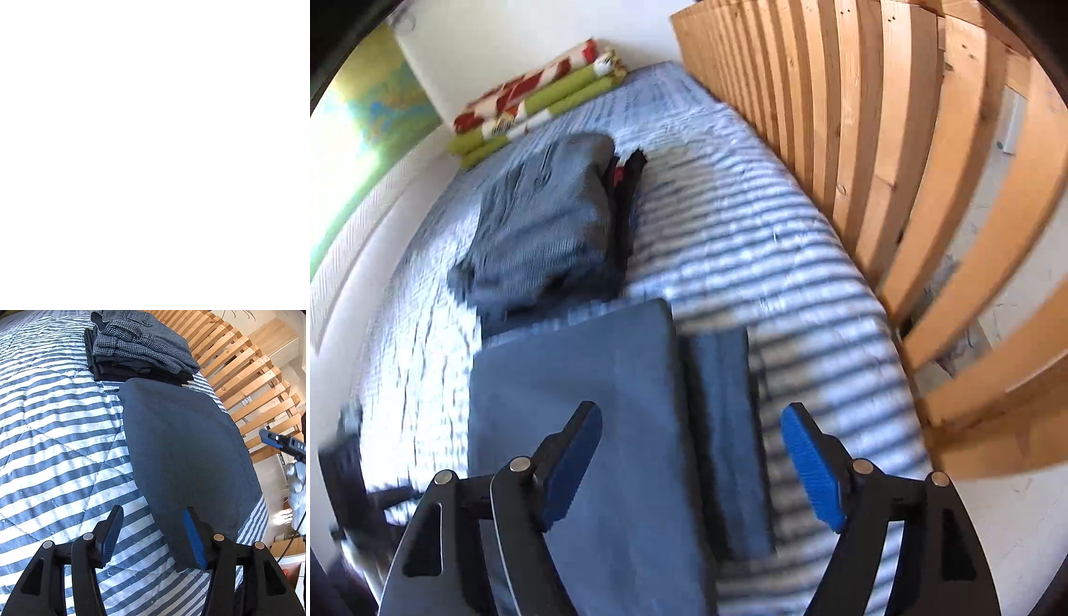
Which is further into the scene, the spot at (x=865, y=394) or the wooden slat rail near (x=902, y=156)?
the spot at (x=865, y=394)
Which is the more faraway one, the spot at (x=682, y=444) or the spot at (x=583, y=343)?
the spot at (x=583, y=343)
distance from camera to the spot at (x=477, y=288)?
238 mm
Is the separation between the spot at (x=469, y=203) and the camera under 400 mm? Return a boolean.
false
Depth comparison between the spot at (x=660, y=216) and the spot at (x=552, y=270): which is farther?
the spot at (x=660, y=216)
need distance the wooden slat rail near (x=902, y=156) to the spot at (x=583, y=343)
249 mm
